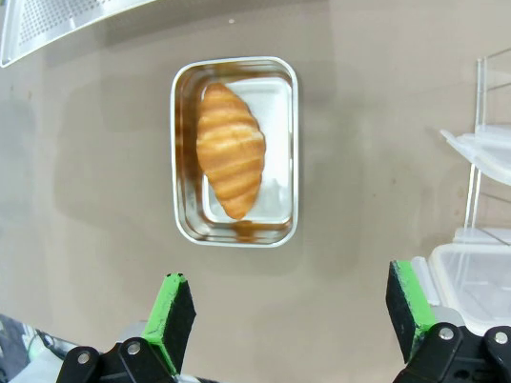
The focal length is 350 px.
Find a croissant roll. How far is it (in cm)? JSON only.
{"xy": [231, 143], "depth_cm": 33.6}
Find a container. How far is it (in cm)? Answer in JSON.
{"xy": [264, 81], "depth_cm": 36.5}
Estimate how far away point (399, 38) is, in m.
0.34
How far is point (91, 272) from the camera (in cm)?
43.4
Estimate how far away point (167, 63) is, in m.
0.37
